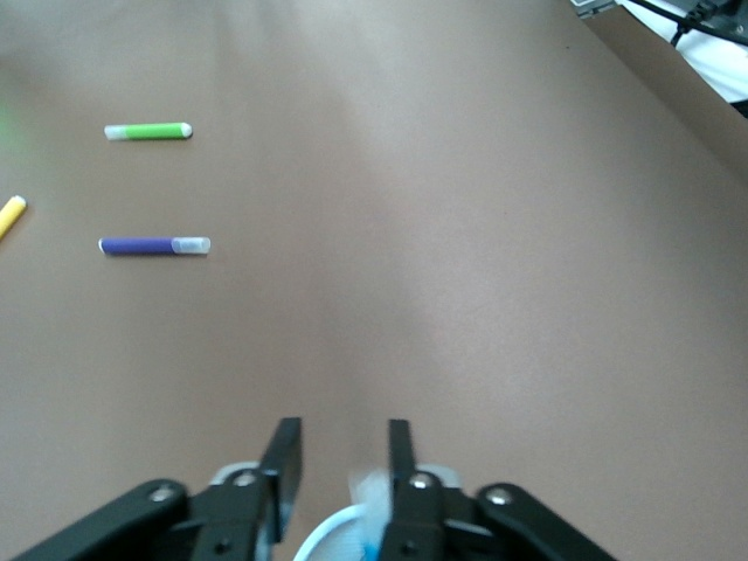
Q: Tell me the end-effector-frame translation to the blue marker at (372, 514).
A. right by 0.9 centimeters, up by 4.6 centimeters, forward by 2.8 centimeters B. right by 0.9 centimeters, down by 4.6 centimeters, forward by 2.8 centimeters
A: B. right by 0.9 centimeters, down by 4.6 centimeters, forward by 2.8 centimeters
